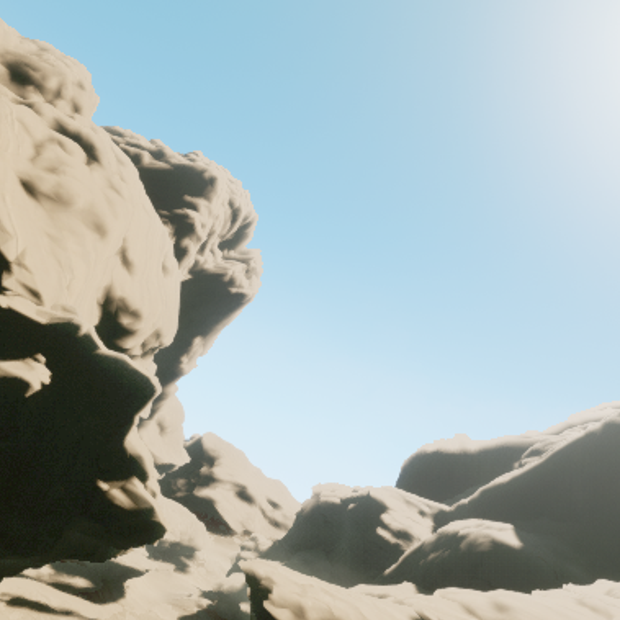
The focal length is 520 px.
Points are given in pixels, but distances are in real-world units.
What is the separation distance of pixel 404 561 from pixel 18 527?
4238cm

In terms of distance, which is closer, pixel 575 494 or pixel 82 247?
pixel 82 247

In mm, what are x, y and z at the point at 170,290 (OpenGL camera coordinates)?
(-9393, 1248, -34067)

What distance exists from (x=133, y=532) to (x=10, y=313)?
8.51 meters

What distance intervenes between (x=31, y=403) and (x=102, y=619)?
37940mm

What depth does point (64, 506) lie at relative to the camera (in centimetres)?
1546

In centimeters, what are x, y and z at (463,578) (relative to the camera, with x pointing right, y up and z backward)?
(1237, -2216, -4342)

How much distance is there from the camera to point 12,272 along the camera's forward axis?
18.1 m

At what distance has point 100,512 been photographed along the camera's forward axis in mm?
15924

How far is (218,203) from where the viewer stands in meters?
55.7

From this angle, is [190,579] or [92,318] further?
[190,579]

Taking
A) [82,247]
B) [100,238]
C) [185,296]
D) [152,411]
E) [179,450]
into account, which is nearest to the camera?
[82,247]

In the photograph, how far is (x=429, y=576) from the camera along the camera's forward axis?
4503cm

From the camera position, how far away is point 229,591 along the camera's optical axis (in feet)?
166

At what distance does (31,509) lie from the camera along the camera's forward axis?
15156mm

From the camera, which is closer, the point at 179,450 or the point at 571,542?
the point at 571,542

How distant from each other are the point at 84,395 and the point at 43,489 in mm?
3173

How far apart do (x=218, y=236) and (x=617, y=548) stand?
161 ft

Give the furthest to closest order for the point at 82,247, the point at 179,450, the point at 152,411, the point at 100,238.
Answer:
the point at 179,450, the point at 152,411, the point at 100,238, the point at 82,247

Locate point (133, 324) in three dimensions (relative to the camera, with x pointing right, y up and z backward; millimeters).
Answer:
(-9894, -852, -28069)

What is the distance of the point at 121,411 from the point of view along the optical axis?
1663cm

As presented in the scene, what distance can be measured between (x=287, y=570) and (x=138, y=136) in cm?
4418

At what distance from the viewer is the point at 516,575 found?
4316 cm
